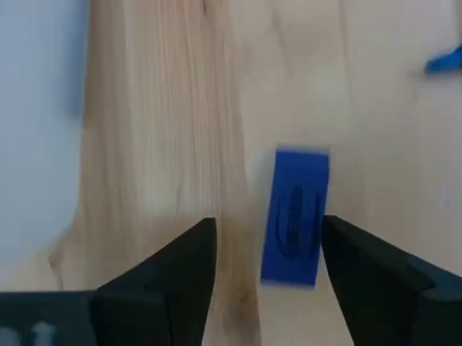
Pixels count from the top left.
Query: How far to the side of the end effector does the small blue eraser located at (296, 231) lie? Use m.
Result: Right 0.010 metres.
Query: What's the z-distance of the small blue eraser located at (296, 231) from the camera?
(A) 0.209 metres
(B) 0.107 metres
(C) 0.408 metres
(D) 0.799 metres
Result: (B)
